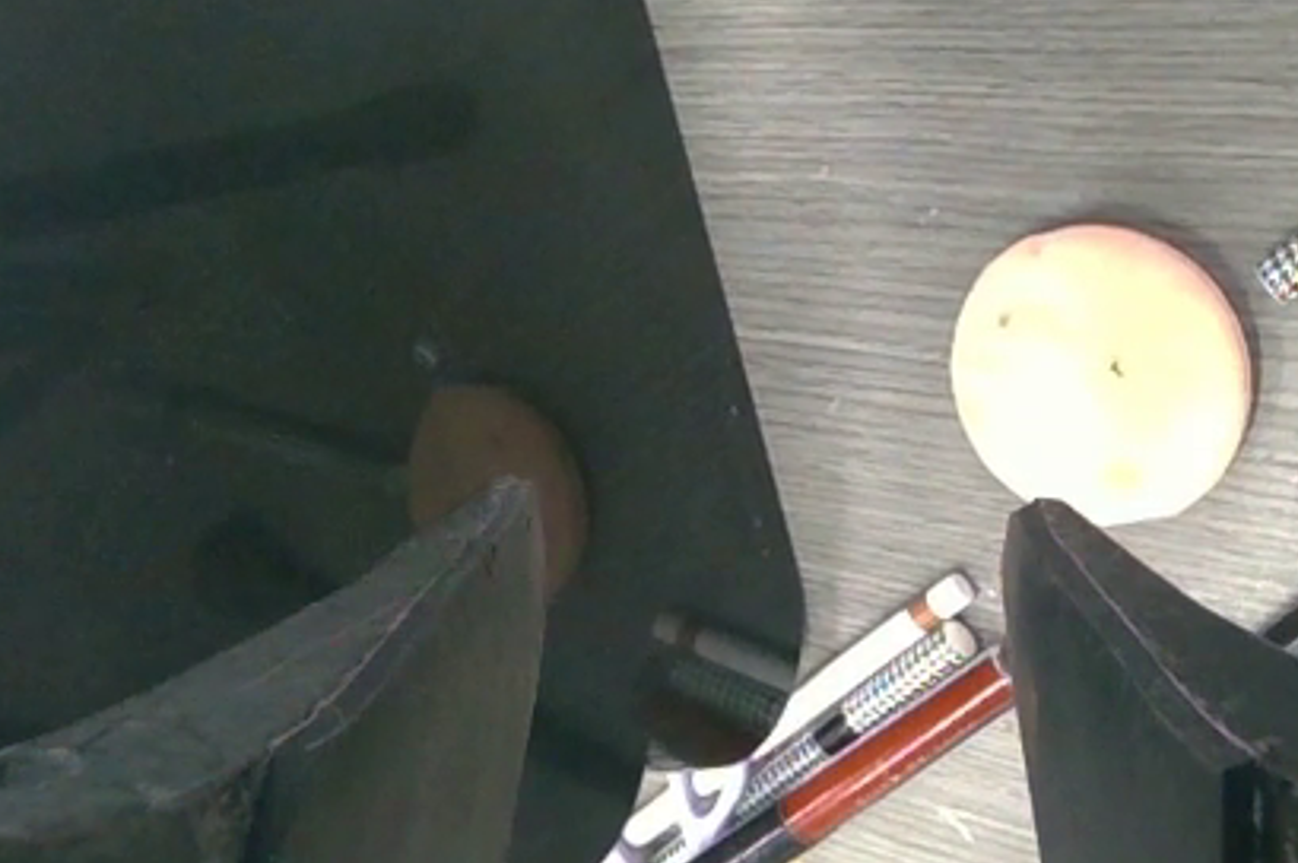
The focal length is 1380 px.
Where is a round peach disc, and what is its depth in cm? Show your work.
Location: (1096, 334)
Edges: (960, 323), (1245, 421)
Size in the image = sqrt((1245 - 960)^2 + (421 - 323)^2) = 301 px
True size ≈ 5.8 cm
Depth = focal length * true size / size in the image = 1380 * 5.8 / 301 = 26.6 cm
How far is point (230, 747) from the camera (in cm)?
7.8
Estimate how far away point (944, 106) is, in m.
0.282
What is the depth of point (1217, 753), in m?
0.079
